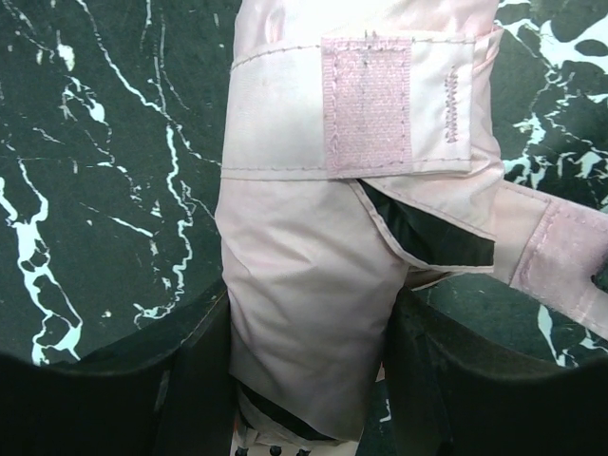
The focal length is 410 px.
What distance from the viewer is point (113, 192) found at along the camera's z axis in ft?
0.530

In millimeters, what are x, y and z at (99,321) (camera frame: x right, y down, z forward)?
(-87, 40, 176)

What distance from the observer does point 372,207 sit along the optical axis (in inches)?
3.74

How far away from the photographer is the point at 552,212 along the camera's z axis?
4.06 inches

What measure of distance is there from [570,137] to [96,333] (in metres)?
0.197

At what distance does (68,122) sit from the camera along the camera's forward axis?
0.158 metres

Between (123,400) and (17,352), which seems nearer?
(123,400)

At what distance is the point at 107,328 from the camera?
176 millimetres

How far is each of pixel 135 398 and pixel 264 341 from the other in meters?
0.045

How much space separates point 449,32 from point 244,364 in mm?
95

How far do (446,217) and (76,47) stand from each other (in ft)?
0.469

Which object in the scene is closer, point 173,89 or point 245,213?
point 245,213

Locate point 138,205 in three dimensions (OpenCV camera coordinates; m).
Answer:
(-0.064, -0.009, 0.161)

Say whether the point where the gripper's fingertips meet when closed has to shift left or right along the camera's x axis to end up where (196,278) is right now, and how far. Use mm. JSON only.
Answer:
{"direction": "left", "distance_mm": 46}

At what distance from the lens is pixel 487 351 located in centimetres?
7.9

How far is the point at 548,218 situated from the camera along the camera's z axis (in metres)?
0.104

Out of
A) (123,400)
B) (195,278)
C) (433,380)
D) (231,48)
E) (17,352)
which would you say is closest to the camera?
(123,400)

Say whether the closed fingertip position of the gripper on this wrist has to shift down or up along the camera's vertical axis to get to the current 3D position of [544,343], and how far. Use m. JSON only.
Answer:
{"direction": "down", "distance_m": 0.023}

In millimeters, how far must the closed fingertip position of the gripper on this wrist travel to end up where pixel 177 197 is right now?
60

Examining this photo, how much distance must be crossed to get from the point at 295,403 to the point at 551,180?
0.356 feet

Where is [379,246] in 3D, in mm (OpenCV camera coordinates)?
(18, 4, 98)

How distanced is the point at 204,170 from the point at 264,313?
7.1cm

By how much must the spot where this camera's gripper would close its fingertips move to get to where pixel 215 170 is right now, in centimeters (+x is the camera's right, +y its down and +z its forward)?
(-3.6, -4.0, 0.4)

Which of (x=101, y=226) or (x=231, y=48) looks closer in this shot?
(x=231, y=48)

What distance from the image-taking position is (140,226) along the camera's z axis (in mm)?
163

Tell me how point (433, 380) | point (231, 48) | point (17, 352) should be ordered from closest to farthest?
1. point (433, 380)
2. point (231, 48)
3. point (17, 352)

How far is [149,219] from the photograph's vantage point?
0.530 ft
